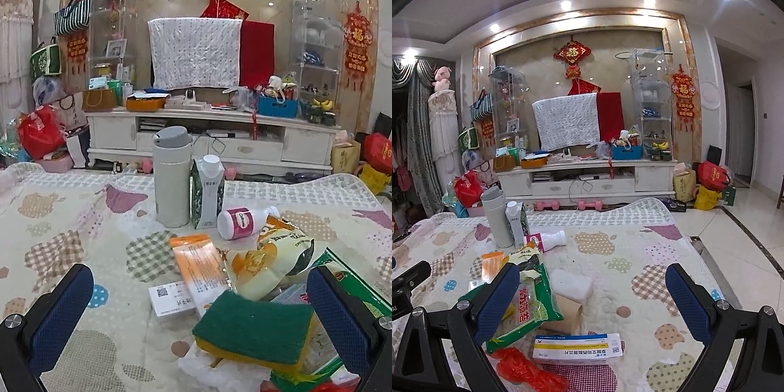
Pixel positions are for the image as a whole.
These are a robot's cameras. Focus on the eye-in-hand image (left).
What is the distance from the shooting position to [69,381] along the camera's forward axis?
182 millimetres

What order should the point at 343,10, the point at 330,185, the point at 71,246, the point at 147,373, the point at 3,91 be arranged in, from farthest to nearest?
the point at 3,91 > the point at 343,10 > the point at 330,185 > the point at 71,246 > the point at 147,373

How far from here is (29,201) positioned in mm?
481

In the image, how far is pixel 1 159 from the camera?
175.9 centimetres

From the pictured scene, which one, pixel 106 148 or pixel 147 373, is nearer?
pixel 147 373

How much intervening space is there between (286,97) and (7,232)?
1.721 metres

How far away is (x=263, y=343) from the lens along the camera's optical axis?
0.550 feet

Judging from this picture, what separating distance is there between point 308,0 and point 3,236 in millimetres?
2181

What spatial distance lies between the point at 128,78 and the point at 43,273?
1.947 meters

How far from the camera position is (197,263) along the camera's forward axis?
0.304 m

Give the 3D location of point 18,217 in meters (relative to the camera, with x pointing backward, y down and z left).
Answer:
(-0.423, 0.042, 0.354)

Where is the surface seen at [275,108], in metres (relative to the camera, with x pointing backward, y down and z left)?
(-1.636, -0.609, -0.542)

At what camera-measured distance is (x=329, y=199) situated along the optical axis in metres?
0.543

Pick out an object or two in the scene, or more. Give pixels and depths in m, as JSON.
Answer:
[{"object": "grey flask", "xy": [171, 177], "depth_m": 0.404}, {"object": "milk carton", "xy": [206, 193], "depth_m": 0.411}, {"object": "cluttered white cabinet", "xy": [211, 139], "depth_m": 1.776}, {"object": "yellow snack bag", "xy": [270, 260], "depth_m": 0.244}, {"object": "small white box", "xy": [172, 301], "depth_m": 0.279}, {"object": "orange packet", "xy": [197, 266], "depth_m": 0.300}]

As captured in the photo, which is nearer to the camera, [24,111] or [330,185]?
[330,185]

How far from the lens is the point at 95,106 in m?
1.680

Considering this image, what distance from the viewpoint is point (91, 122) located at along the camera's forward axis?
1.774 metres

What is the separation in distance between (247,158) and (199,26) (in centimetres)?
113.1
